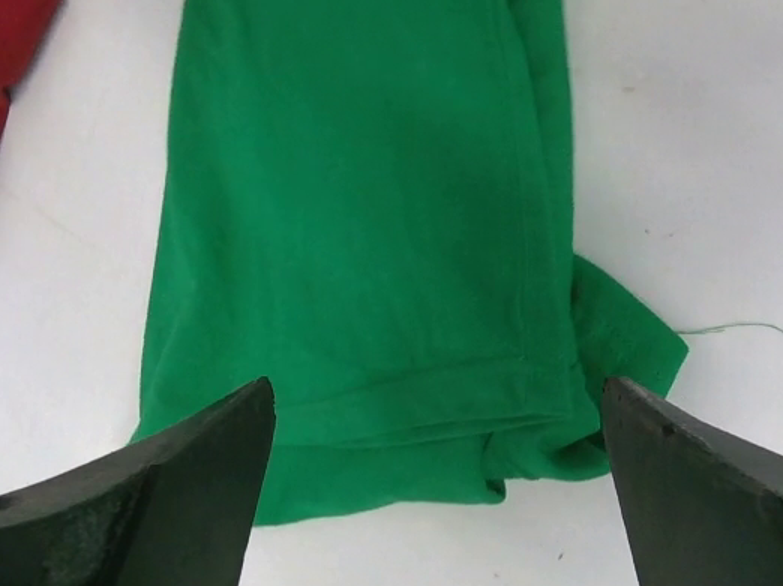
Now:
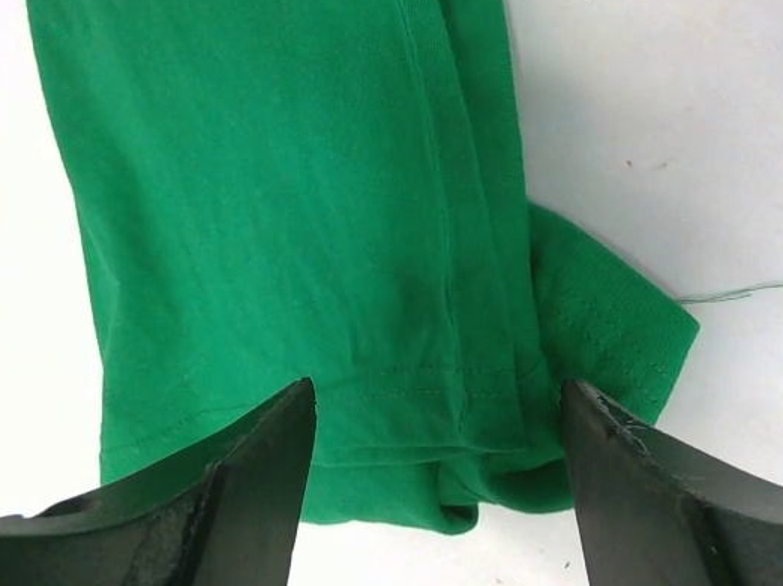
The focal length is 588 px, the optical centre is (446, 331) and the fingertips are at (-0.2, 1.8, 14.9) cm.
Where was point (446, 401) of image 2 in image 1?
[512, 384]
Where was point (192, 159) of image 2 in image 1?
[296, 192]
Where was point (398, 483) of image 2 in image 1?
[451, 453]
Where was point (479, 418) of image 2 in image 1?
[540, 397]
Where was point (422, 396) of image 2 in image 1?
[490, 381]
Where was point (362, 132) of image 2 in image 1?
[462, 182]
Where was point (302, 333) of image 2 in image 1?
[375, 336]
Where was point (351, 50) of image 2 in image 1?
[463, 125]
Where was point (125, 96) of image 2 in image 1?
[247, 136]
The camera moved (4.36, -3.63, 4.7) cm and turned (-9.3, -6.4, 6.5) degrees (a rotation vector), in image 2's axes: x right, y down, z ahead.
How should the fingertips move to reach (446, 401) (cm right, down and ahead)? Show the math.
In image 1: (512, 384)
Lens distortion: small
With the camera's turn undone = (512, 384) rotated by (9.3, 6.4, -6.5) degrees = (580, 277)
Shift in x = 580 - 446 = 134 px
Pixels from centre = 580 - 446 = 134 px
Depth = (focal length · move right - pixels from centre · move ahead) / shift = (588 · 4.36 - 134 · 4.7) / 134 = (2563.68 - 629.8) / 134 = 1933.88 / 134 = 14.4 cm
Right of the camera = (x - centre x) · depth / focal length = (446 - 446) · 14.4 / 588 = 0.0 cm
Down from the camera = (y - centre y) · depth / focal length = (401 - 331) · 14.4 / 588 = 1.7 cm
Offset = (right, down, depth) - fingertips = (0.0, 1.7, 14.4) - (-0.2, 1.8, 14.9) = (0.2, -0.1, -0.5) cm
Between the fingers? yes
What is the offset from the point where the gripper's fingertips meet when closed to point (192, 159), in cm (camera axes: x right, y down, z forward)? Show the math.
In image 1: (296, 192)
Lens distortion: small
With the camera's turn undone = (296, 192) rotated by (9.3, 6.4, -6.5) degrees = (338, 106)
Shift in x = 338 - 192 = 146 px
Pixels from centre = 338 - 446 = -108 px
Depth = (focal length · move right - pixels from centre · move ahead) / shift = (588 · 4.36 - (-108) · 4.7) / 146 = (2563.68 - (-507.6)) / 146 = 3071.28 / 146 = 21.0 cm
Right of the camera = (x - centre x) · depth / focal length = (192 - 446) · 21.0 / 588 = -9.1 cm
Down from the camera = (y - centre y) · depth / focal length = (159 - 331) · 21.0 / 588 = -6.1 cm
Offset = (right, down, depth) - fingertips = (-9.1, -6.1, 21.0) - (-0.2, 1.8, 14.9) = (-8.9, -7.9, 6.1) cm
Between the fingers? no
